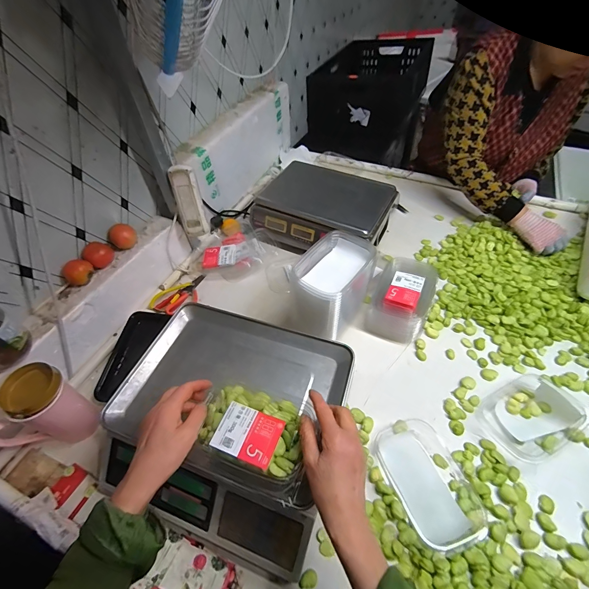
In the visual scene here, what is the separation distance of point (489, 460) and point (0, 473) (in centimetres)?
78.8

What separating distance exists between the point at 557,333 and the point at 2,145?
3.397ft

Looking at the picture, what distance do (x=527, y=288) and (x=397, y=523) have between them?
0.554 metres

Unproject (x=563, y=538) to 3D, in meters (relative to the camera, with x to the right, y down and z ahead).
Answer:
(0.371, 0.337, 0.424)

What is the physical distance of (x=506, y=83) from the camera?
0.726m

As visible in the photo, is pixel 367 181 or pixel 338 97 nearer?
pixel 367 181

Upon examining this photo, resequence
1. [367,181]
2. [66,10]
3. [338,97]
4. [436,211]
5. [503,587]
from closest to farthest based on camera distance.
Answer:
1. [503,587]
2. [66,10]
3. [367,181]
4. [436,211]
5. [338,97]

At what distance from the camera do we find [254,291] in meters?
0.743

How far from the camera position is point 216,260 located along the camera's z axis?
2.521 ft

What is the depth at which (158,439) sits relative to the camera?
1.120 feet

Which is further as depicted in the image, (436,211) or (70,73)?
(436,211)

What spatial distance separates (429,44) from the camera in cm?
140.3

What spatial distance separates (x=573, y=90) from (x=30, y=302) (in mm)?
1300

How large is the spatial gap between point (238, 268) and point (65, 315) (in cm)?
36.0

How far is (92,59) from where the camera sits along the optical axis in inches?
20.73

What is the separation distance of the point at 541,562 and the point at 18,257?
0.908 metres

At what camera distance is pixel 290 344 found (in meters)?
0.527

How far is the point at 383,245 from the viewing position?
0.829 meters

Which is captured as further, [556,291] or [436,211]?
[436,211]

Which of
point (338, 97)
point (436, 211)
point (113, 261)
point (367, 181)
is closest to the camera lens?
point (113, 261)

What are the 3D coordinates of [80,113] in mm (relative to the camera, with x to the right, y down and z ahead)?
(-374, -316, 536)

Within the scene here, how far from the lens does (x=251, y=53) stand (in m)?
0.878

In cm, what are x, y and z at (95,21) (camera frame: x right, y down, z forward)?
(-31.2, -42.9, 48.3)
